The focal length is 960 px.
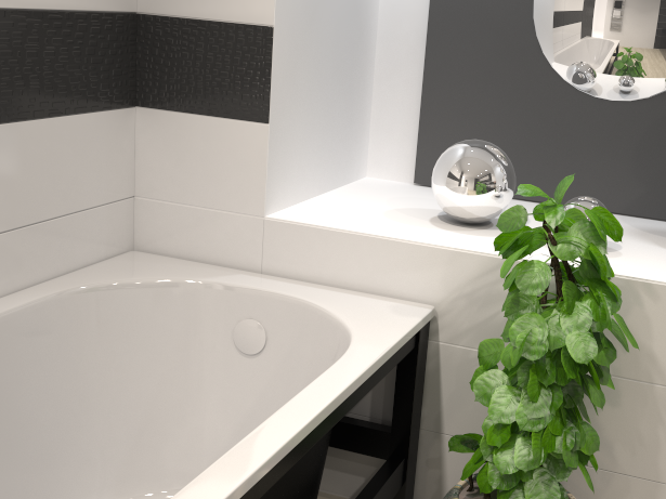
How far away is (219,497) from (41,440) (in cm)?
114

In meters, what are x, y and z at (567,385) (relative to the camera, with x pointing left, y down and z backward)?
(-0.58, 0.34, -2.35)

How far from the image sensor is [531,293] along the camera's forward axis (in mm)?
2218

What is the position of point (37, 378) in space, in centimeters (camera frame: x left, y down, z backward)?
(77, 34, -257)

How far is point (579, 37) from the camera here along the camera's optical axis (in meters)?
3.17

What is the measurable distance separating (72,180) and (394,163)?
128 centimetres

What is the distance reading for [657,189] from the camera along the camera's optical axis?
3206mm

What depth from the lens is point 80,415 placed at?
8.93ft

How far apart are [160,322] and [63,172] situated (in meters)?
0.50

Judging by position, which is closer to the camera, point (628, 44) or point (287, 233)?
point (287, 233)

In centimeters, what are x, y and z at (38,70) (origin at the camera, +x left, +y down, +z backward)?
(76, -46, -255)

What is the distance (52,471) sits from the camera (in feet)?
8.68

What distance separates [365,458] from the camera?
115 inches

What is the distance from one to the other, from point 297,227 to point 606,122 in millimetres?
1166

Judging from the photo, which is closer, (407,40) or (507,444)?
(507,444)

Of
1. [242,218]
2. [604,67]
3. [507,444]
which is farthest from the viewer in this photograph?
[604,67]

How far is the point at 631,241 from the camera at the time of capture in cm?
289

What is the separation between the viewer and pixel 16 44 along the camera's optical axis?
2.47 m

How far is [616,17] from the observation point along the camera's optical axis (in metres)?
3.09

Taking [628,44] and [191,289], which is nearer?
[191,289]

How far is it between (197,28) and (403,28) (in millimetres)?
915

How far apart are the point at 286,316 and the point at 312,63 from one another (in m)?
0.83

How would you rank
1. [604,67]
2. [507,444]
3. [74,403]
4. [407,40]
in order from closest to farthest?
[507,444] < [74,403] < [604,67] < [407,40]
